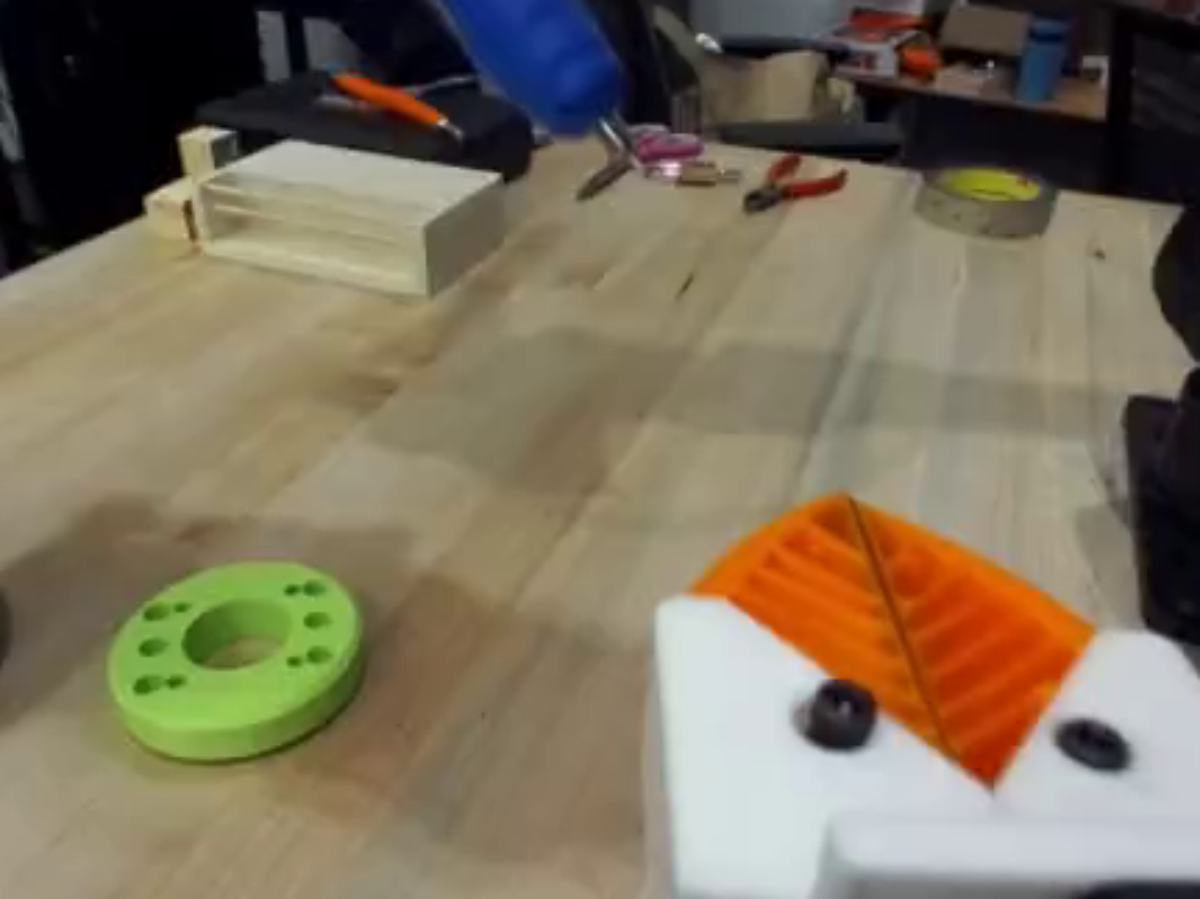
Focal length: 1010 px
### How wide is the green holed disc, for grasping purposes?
87 mm.

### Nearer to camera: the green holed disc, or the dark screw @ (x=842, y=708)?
The dark screw.

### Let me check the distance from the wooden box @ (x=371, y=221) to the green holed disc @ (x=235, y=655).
366 mm.

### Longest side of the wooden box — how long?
212 mm.

